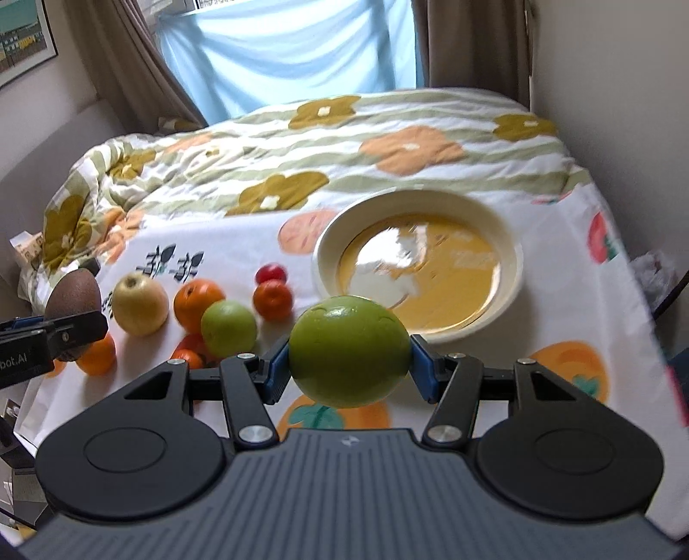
> Between the spot at <204, 415> and the spot at <440, 65>, which is nearer the lens?
The spot at <204, 415>
> What is the depth value of the spot at <196, 172>? (in millimeters)
Approx. 1017 millimeters
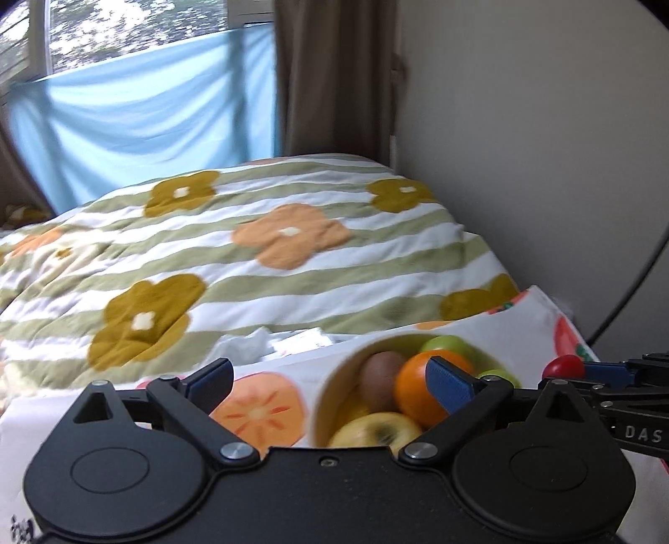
> Between the spot at <145, 117> and the spot at <67, 294>, which is nearer the lens?
The spot at <67, 294>
> What is the depth value of the spot at <448, 60>? (in millimeters)
Approx. 810 millimeters
